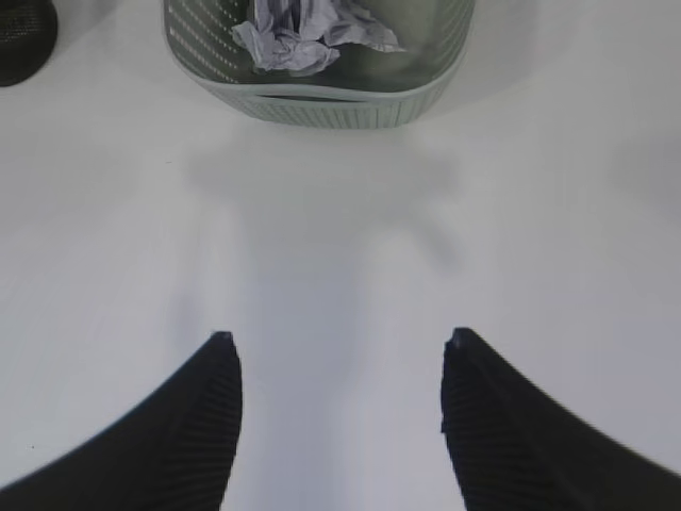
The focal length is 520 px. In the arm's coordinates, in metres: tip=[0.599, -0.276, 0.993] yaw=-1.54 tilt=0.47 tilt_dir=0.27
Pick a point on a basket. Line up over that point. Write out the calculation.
Basket: pixel (408, 75)
Going straight down, the gripper lands at: (371, 286)
Offset right in the picture ≈ 0.024 m
Offset up in the picture ≈ 0.134 m
Picture right, in the arm's axes = (cos(yaw), sin(yaw)) = (cos(-1.54), sin(-1.54)) = (0.031, -1.000)
Picture up, in the arm's axes = (-sin(yaw), cos(yaw)) = (1.000, 0.031)
Move = offset right · picture right + offset up · picture up = 0.024 · (0.031, -1.000) + 0.134 · (1.000, 0.031) = (0.135, -0.020) m
Target = tip + move = (0.599, -0.276) + (0.135, -0.020) = (0.734, -0.296) m
Length of the move = √(0.135² + (-0.020)²) = 0.136 m
Lined up to begin with (within 0.02 m)? 0.136 ≥ 0.02, so no
